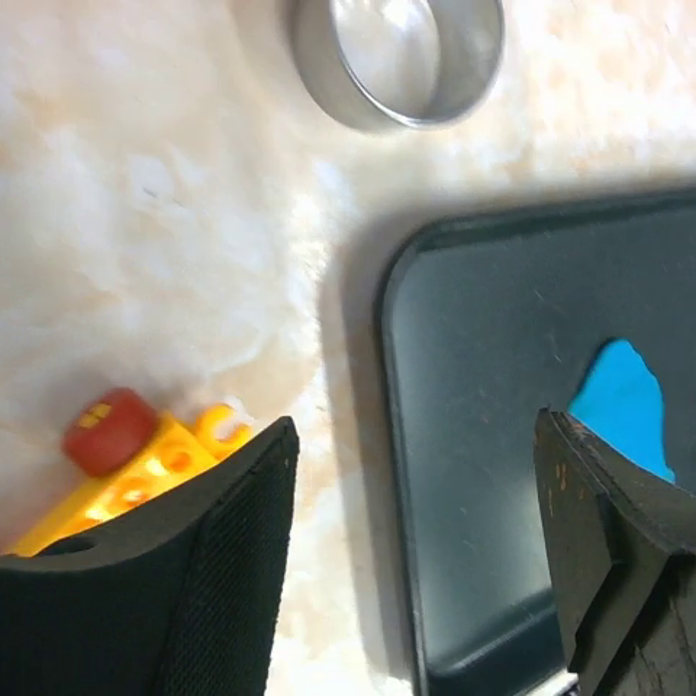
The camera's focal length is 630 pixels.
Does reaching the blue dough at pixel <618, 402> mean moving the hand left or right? right
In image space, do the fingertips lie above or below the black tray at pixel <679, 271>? below
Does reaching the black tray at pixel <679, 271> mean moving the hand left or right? right
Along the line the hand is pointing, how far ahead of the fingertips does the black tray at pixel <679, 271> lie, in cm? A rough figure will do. 19 cm
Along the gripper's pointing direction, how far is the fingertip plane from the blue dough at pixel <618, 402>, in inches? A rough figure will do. 5 in
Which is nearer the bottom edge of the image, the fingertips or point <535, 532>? point <535, 532>
